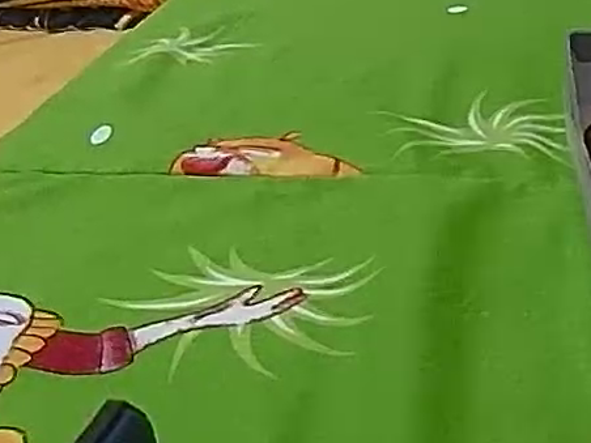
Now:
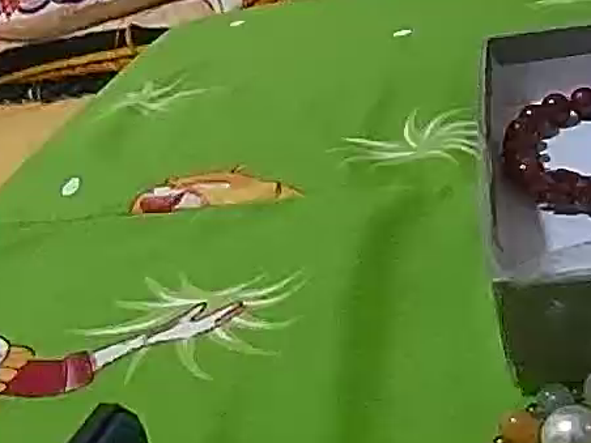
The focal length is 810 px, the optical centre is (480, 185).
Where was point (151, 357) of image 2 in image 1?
[200, 342]
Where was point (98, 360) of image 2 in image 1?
[139, 338]
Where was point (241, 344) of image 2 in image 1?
[304, 338]
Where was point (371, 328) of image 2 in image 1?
[450, 336]
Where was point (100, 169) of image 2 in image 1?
[133, 119]
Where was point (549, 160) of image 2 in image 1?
out of view
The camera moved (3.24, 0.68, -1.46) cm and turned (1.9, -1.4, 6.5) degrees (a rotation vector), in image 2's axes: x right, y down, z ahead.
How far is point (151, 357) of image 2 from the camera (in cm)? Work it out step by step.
Same point in image 1: (200, 342)
Lens distortion: too large to triangulate
Depth ≈ 22.3 cm
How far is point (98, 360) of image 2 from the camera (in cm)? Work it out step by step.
Same point in image 1: (139, 338)
Lens distortion: too large to triangulate
Depth ≈ 22.3 cm
